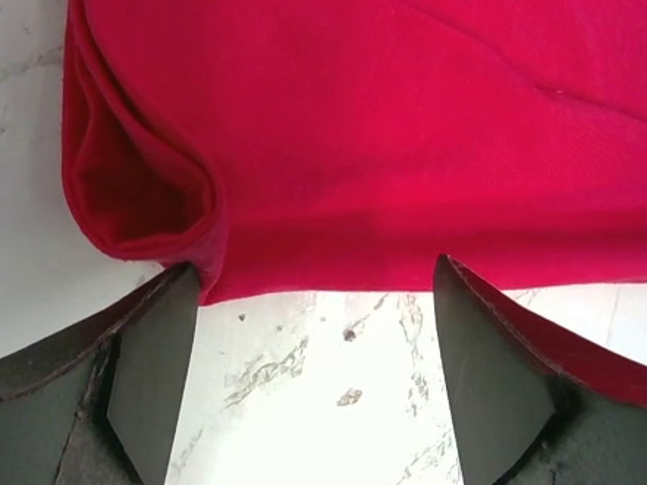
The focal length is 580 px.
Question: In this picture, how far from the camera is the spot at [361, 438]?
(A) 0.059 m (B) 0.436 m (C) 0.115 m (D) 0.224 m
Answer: (D) 0.224 m

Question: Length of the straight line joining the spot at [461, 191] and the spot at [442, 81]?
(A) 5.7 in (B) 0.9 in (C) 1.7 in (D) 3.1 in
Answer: (C) 1.7 in

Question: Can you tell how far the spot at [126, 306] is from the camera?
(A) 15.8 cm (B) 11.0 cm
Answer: (B) 11.0 cm

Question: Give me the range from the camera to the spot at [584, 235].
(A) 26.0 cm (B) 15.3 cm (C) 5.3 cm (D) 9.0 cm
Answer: (A) 26.0 cm

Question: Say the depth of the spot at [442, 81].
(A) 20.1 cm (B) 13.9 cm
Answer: (A) 20.1 cm

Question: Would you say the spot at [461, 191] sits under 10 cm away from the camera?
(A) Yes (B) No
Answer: (B) No

